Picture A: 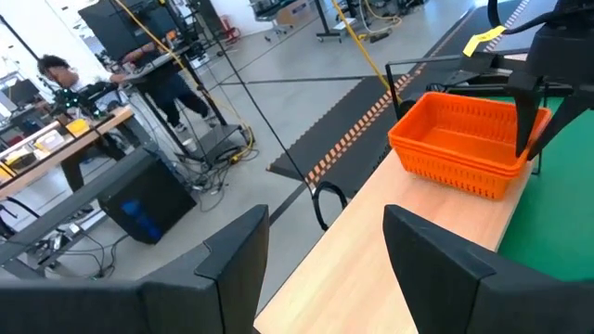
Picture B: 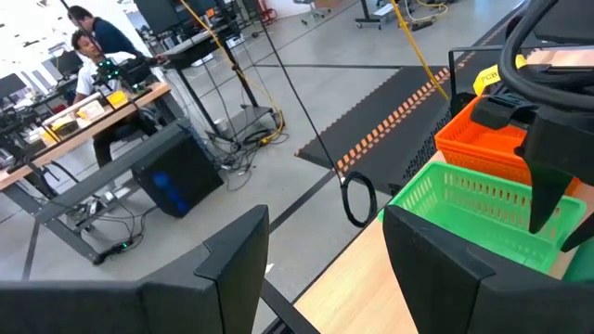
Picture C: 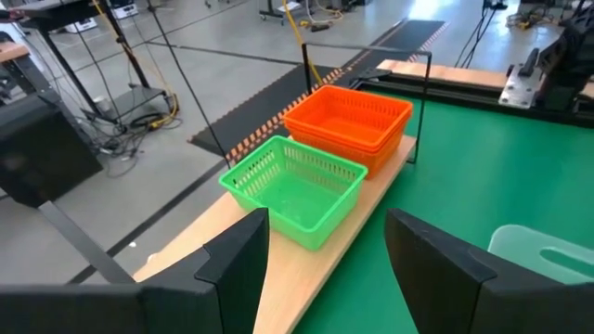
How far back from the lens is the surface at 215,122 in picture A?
3.45 meters from the camera.

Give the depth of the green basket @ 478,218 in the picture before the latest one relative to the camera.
I'd say 0.35 meters.

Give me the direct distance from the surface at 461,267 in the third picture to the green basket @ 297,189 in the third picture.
It comes to 0.36 meters.

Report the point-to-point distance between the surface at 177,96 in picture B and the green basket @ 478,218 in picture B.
I'd say 2.86 meters.

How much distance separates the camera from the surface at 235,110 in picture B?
The depth is 3.38 meters.

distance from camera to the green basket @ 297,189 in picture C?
The green basket @ 297,189 in picture C sits about 0.42 meters away.

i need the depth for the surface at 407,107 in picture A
Approximately 0.62 meters.

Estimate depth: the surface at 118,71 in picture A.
That's 2.54 meters.

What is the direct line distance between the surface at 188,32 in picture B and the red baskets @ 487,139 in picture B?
approx 2.54 meters

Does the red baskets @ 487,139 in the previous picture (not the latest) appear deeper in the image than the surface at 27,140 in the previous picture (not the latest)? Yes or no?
no

